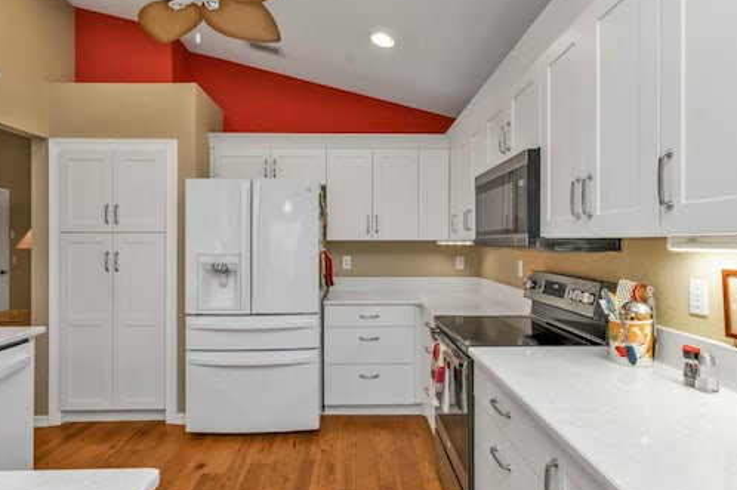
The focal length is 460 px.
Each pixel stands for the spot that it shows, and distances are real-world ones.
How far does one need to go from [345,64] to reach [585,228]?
8.13ft

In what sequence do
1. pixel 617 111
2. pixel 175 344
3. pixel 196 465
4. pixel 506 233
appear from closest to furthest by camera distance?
pixel 617 111, pixel 506 233, pixel 196 465, pixel 175 344

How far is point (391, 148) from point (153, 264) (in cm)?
204

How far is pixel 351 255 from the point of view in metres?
4.03

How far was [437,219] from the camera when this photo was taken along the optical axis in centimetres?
374

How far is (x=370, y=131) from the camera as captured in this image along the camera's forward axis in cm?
400

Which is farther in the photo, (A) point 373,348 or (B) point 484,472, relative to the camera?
(A) point 373,348

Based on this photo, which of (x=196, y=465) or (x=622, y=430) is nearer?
(x=622, y=430)

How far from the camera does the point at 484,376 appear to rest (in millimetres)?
1725

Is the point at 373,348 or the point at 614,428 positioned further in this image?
the point at 373,348

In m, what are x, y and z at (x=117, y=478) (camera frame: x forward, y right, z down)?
(0.82, -0.44, 0.41)

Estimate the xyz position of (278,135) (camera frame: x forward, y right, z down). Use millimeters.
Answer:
(3672, -725, -891)

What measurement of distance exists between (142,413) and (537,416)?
3190mm

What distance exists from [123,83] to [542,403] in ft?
11.7

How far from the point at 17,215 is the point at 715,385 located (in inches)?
246

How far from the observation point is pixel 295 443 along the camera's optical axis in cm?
306

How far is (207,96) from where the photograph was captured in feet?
11.7

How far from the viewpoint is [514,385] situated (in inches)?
54.3

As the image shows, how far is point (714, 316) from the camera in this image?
1403mm

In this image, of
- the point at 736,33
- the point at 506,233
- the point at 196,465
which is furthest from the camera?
the point at 196,465

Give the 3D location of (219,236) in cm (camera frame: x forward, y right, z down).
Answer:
(309, -101, -6)

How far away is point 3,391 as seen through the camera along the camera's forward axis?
81.2 inches

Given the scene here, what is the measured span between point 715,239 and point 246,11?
1.94 meters
